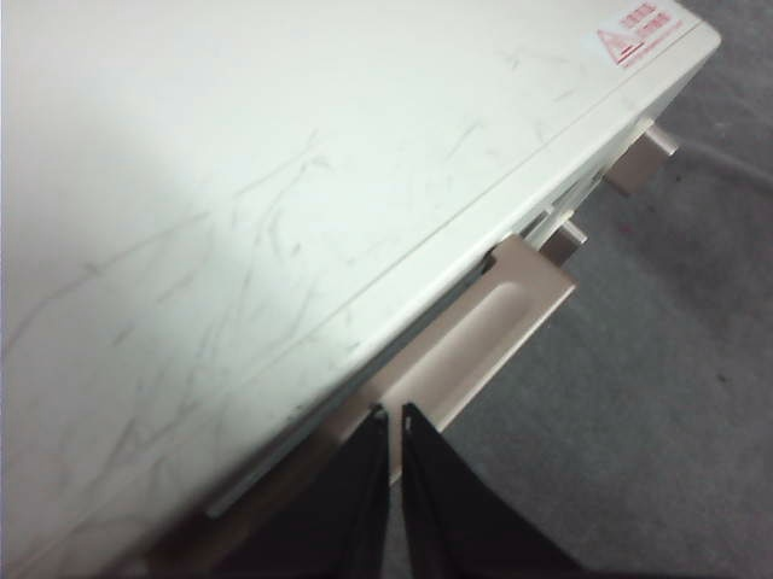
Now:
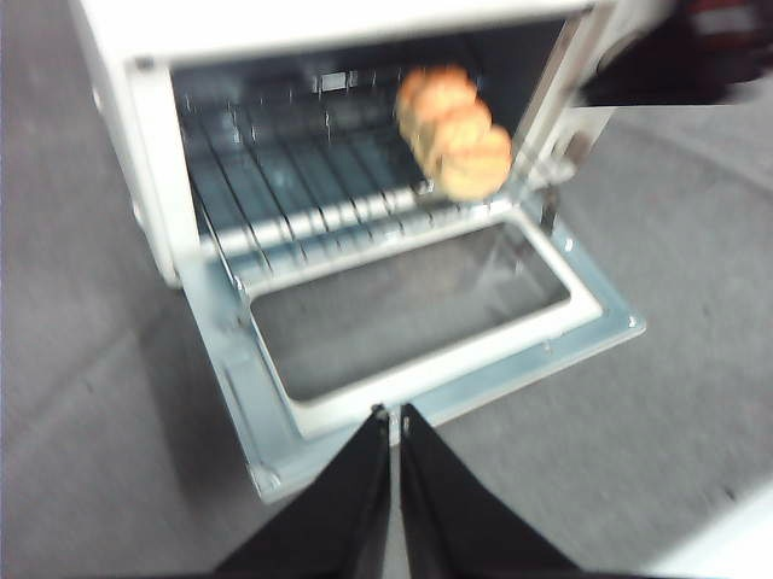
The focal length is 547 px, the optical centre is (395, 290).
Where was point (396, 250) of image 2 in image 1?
hidden
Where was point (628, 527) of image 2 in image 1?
out of view
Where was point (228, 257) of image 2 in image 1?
out of view
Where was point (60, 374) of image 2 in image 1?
out of view
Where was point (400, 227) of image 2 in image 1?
hidden
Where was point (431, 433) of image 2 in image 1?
on the gripper
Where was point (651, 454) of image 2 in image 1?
out of view
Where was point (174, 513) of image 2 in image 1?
out of view
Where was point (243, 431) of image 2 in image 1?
out of view
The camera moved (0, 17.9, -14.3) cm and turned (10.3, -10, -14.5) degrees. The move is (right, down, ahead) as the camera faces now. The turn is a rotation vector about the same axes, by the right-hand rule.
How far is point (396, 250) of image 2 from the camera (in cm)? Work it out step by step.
In image 1: hidden, so can't triangulate
Estimated depth ≈ 44.7 cm
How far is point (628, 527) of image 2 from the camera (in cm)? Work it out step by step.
In image 1: out of view, so can't triangulate
Estimated depth ≈ 35.8 cm
